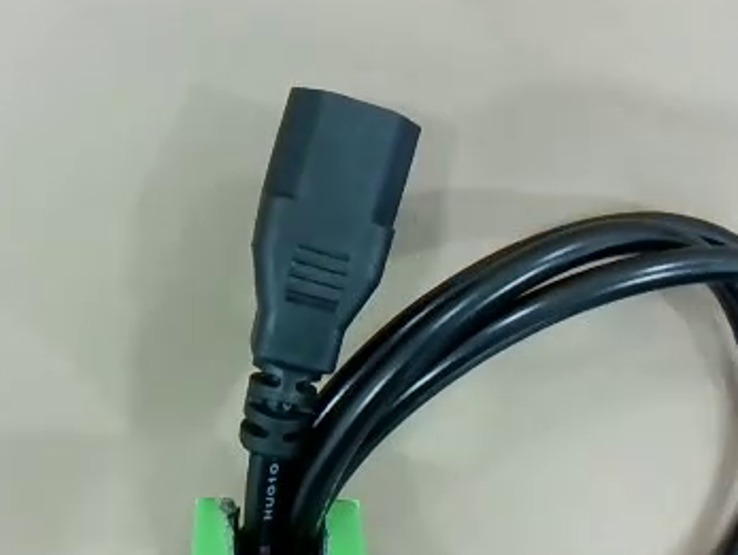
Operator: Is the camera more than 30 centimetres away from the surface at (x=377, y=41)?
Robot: no
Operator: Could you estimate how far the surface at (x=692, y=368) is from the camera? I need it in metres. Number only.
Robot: 0.177
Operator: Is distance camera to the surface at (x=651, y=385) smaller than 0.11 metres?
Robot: no
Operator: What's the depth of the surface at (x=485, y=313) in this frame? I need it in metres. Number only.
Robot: 0.133
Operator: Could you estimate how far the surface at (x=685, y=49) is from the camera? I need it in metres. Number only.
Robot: 0.154
